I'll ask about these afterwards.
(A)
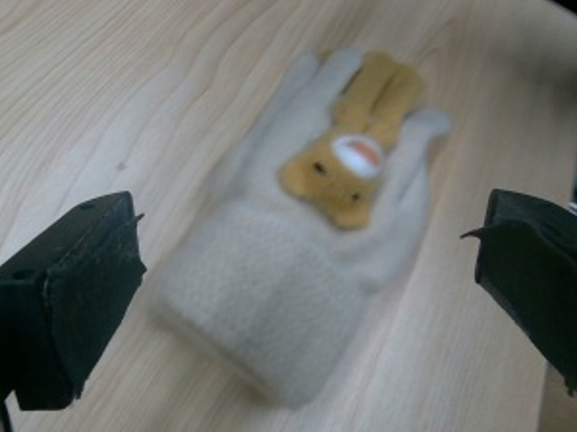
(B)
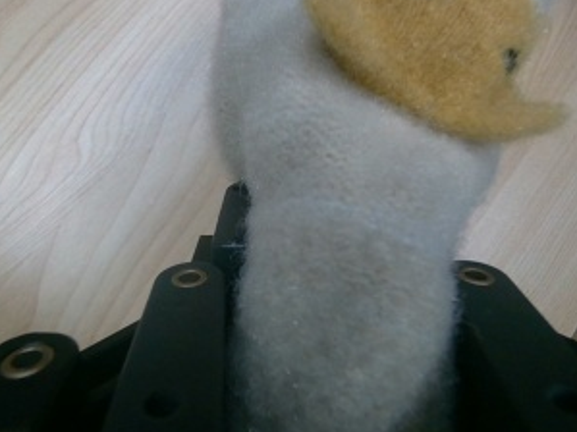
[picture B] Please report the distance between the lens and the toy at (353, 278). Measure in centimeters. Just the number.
6.7
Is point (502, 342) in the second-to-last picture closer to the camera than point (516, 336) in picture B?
nope
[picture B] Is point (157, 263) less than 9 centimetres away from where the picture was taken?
nope
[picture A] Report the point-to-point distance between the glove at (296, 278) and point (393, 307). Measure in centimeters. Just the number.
7.0
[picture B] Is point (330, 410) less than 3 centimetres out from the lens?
nope
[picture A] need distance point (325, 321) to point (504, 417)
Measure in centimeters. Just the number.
10.9
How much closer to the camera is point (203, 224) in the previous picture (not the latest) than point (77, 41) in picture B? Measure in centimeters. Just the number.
5.9
